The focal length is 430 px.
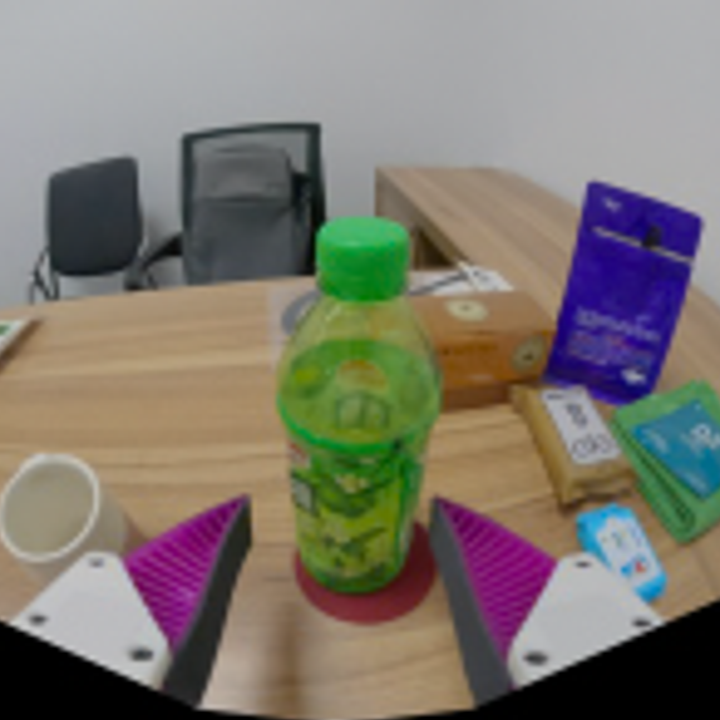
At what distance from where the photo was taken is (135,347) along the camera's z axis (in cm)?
42.8

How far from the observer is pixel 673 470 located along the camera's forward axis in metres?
0.257

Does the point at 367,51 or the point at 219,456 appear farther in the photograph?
the point at 367,51

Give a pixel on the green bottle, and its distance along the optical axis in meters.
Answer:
(357, 461), 0.154 meters

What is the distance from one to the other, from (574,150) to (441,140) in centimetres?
64.8

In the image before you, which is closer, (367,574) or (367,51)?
(367,574)

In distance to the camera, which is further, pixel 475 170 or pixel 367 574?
pixel 475 170

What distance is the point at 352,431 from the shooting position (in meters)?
0.147

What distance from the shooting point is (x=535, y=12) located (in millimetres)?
852

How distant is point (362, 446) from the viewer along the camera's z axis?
0.149 meters

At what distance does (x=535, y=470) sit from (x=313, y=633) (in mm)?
200

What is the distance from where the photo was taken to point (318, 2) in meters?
1.095

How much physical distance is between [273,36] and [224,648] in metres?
1.602

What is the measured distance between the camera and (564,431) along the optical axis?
0.292 meters

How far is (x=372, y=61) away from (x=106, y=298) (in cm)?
127.5

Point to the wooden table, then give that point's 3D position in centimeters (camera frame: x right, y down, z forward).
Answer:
[155, 401], at (-18.4, 4.0, 35.9)

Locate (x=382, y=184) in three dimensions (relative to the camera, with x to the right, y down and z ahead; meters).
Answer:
(0.066, -0.490, 1.143)

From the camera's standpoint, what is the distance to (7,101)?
0.997 m

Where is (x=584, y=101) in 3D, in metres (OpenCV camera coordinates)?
(0.572, -0.629, 0.815)
